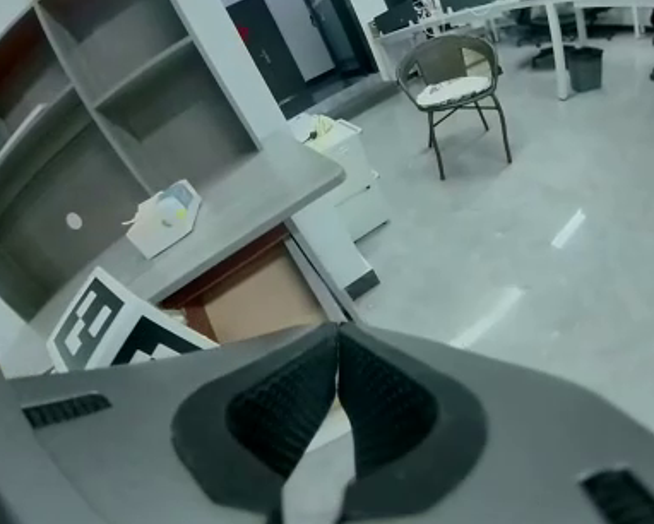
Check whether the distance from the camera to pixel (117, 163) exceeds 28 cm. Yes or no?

yes

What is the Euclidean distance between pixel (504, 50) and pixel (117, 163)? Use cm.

approximately 415.6 cm

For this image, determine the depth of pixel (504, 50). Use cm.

approximately 220.8 cm

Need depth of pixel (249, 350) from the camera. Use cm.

approximately 9.1 cm

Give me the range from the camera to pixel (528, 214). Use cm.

approximately 87.5 cm

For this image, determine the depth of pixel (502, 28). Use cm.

approximately 239.0 cm

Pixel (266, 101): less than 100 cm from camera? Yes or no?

yes

